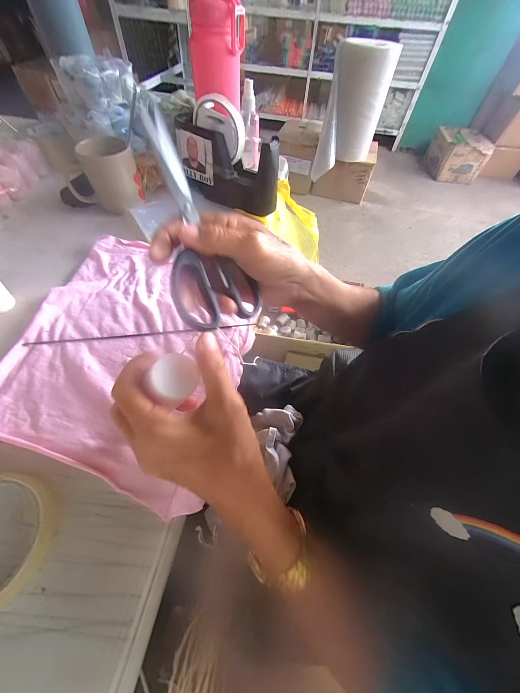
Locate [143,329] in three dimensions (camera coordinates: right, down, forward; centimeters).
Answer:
(-13.7, -1.9, 29.9)

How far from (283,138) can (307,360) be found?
1.621 metres

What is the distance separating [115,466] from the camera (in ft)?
0.717

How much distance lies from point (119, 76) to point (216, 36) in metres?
0.190

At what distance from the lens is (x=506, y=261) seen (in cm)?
17.6

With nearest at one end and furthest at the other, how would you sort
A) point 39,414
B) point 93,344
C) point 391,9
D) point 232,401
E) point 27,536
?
point 232,401 < point 27,536 < point 39,414 < point 93,344 < point 391,9

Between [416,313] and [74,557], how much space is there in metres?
0.348

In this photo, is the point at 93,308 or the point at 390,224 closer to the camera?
the point at 93,308

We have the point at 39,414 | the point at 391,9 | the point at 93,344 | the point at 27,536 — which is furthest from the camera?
the point at 391,9

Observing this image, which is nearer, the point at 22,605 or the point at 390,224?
the point at 22,605

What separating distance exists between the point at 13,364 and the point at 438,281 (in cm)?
42.3

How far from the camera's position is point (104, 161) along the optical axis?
14.77 inches

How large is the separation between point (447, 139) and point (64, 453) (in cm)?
285.3

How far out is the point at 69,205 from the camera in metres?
0.447

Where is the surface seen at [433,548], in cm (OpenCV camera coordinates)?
(9.6, 11.1, 14.0)

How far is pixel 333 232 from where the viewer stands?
5.459 ft

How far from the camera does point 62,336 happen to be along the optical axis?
0.287 m

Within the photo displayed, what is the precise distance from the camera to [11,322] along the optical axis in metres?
0.303

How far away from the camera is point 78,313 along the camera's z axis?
30.7cm

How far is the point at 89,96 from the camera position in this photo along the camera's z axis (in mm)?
419

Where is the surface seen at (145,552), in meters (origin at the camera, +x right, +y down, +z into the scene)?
(-0.088, 0.158, 0.195)

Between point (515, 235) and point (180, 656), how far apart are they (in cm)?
39.5

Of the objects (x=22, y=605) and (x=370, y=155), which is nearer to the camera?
(x=22, y=605)
